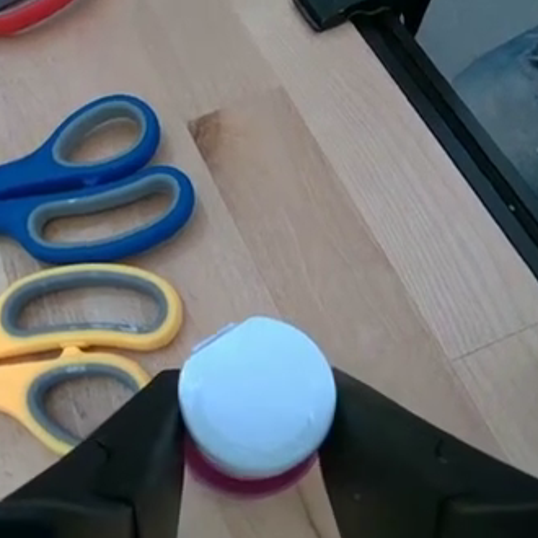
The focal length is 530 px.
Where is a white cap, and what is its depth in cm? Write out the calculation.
Location: (258, 383)
Edges: (218, 332), (299, 462)
Span in the image = √((299 − 218)² + (462 − 332)²) = 153 px
Physical span ≈ 2.5 cm
Depth = focal length × physical span ÷ span in the image = 530 × 2.5 ÷ 153 = 8.7 cm
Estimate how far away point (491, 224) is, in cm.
19.7
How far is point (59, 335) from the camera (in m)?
0.191
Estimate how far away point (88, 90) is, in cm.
24.1
